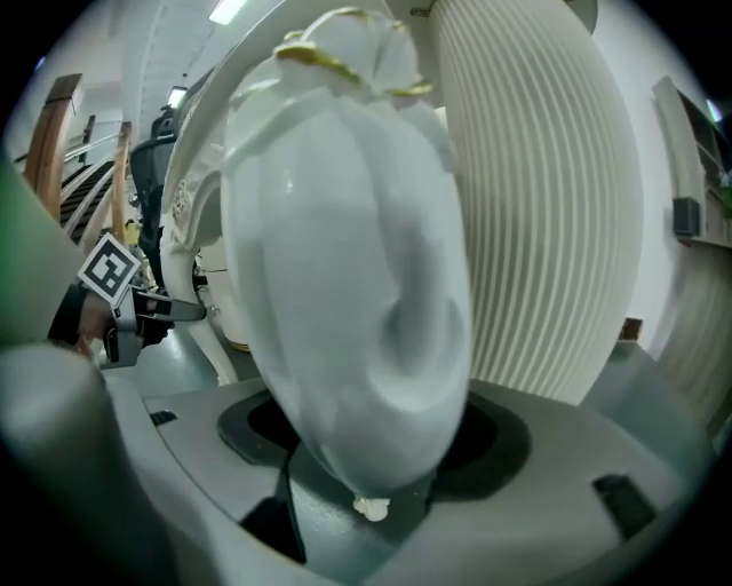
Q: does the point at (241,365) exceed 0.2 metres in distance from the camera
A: Yes
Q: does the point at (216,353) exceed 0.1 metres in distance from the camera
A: Yes
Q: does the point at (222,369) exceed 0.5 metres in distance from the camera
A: No
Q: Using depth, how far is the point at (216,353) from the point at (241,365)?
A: Roughly 0.190 metres
